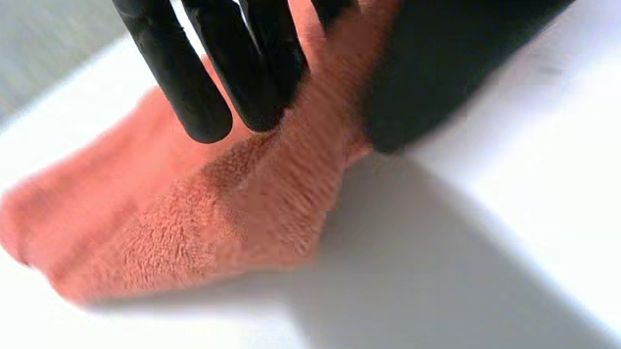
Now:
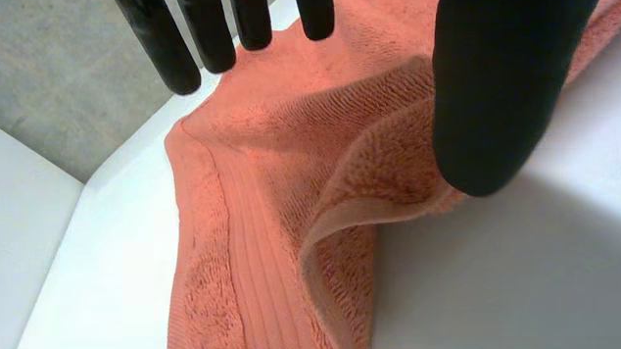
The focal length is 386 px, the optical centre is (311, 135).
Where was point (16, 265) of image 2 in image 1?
out of view
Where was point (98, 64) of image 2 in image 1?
out of view
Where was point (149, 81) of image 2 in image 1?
[54, 52]
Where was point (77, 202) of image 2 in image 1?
out of view
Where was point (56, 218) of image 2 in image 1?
out of view
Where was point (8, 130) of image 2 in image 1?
out of view
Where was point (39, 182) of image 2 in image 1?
out of view
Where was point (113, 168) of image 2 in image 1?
[8, 134]
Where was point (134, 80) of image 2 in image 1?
[38, 50]
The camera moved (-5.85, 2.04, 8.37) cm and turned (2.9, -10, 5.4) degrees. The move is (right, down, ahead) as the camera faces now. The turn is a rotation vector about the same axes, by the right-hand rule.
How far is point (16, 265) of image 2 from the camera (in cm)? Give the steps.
In image 1: out of view, so can't triangulate
Estimated depth ≈ 46.5 cm
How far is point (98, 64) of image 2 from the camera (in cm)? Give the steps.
In image 1: out of view, so can't triangulate
Estimated depth ≈ 62.4 cm
